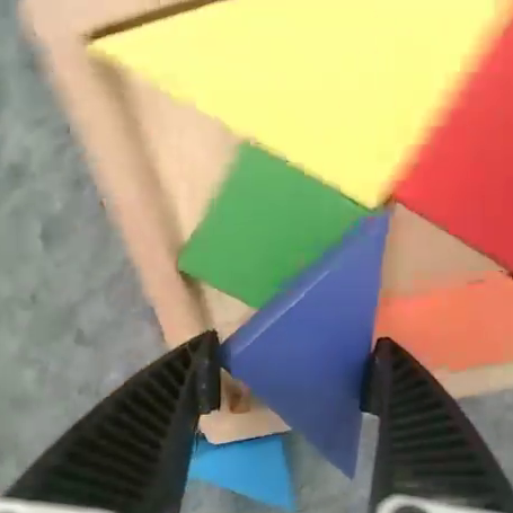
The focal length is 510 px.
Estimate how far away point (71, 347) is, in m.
0.148
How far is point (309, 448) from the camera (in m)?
0.170
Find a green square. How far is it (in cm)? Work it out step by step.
Position in the image: (271, 220)
Edge pixels: (238, 298), (307, 175)
Size in the image = sqrt((307 - 238)**2 + (298 - 175)**2) = 141 px
Real size ~ 3.6 cm
Distance = focal length * real size / size in the image = 510 * 3.6 / 141 = 13.0 cm
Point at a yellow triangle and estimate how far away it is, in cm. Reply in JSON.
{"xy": [338, 85], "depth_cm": 11.1}
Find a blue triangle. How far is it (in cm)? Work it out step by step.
Position in the image: (301, 352)
Edge pixels: (241, 327), (371, 344)
Size in the image = sqrt((371 - 241)**2 + (344 - 327)**2) = 131 px
Real size ~ 3.3 cm
Distance = focal length * real size / size in the image = 510 * 3.3 / 131 = 12.8 cm
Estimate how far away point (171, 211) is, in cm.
12.8
